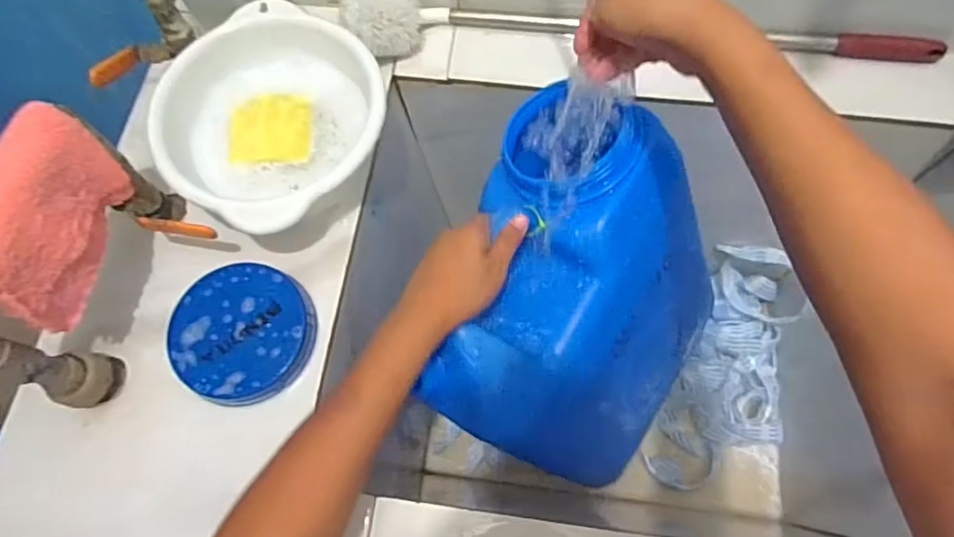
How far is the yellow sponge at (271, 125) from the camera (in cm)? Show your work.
Edge pixels: (228, 129), (314, 129)
Real span ≈ 8.2 cm
Span in the image = 314 − 228 = 86 px
Focal length ≈ 570 px
Depth = focal length × real span / span in the image = 570 × 8.2 / 86 = 54.3 cm
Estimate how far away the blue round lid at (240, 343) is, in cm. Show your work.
Edge pixels: (166, 332), (317, 332)
Real span ≈ 13.1 cm
Span in the image = 317 − 166 = 151 px
Depth = focal length × real span / span in the image = 570 × 13.1 / 151 = 49.5 cm
